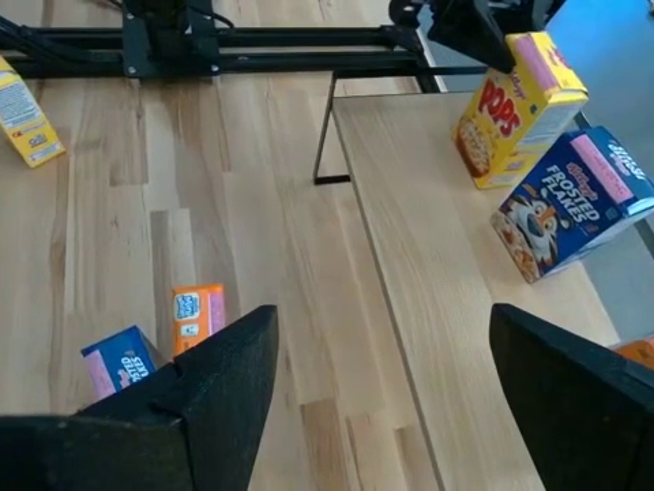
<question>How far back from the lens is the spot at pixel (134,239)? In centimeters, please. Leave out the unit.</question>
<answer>51.2</answer>
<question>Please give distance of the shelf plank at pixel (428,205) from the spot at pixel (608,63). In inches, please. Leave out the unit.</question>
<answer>97.0</answer>
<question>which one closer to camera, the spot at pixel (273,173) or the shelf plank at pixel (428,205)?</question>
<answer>shelf plank at pixel (428,205)</answer>
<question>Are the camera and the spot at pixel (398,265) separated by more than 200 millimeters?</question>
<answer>Yes</answer>
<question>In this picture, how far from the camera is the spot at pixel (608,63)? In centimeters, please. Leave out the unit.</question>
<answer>223.2</answer>
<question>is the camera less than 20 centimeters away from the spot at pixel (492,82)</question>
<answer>No</answer>
